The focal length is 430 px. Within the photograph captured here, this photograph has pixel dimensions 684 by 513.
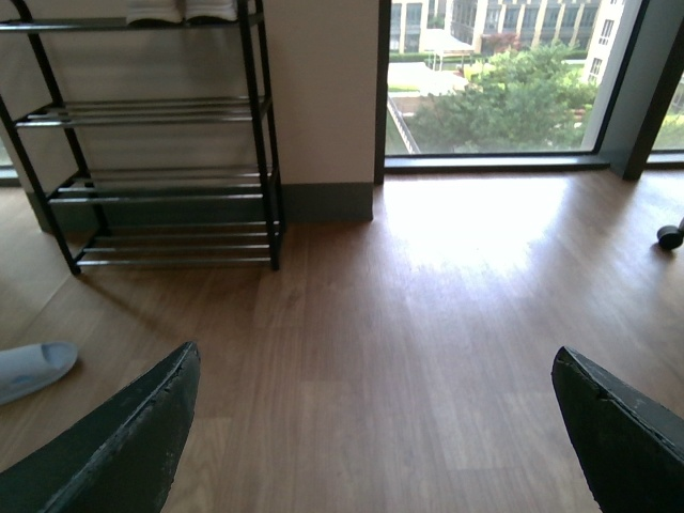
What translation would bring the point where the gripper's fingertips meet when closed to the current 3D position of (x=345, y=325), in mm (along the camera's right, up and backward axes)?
(-1, -108, -774)

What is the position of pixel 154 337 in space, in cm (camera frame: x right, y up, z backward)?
(-37.6, -15.1, -84.8)

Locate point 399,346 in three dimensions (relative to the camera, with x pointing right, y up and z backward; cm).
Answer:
(11.0, -16.5, -82.6)

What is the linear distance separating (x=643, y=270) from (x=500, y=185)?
1.780 ft

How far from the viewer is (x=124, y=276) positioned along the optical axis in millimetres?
1018

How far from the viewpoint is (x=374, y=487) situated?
0.601 meters

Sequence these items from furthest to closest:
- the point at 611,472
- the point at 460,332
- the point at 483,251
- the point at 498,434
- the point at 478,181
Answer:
the point at 478,181 > the point at 483,251 > the point at 460,332 > the point at 498,434 > the point at 611,472

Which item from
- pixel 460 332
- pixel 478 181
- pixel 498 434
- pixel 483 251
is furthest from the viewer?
pixel 478 181

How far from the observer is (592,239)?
115.0cm

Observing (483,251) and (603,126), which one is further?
(603,126)

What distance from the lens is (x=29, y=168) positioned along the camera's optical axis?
0.941m

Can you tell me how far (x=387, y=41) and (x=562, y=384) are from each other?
1.231 m

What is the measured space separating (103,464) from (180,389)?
0.023 m

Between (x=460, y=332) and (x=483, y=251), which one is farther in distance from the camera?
(x=483, y=251)

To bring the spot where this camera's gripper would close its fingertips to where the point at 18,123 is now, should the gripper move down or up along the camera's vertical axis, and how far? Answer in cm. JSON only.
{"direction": "up", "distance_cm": 31.5}

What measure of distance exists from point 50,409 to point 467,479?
0.681m

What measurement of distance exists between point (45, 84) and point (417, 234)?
0.996 metres

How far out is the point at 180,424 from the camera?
87mm

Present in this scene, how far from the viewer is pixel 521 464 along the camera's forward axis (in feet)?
2.052

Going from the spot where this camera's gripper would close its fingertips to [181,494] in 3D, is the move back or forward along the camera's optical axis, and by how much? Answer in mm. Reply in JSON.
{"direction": "forward", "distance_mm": 493}

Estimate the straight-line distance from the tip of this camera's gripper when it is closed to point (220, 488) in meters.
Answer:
0.611

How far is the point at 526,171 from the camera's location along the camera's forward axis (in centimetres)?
155.0

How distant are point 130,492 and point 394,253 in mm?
1042

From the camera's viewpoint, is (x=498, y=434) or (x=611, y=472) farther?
(x=498, y=434)

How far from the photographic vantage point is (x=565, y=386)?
9.3 cm

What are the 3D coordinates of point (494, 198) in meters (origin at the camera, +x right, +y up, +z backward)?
(0.487, 0.204, -1.363)

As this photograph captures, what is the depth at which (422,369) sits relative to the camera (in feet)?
2.547
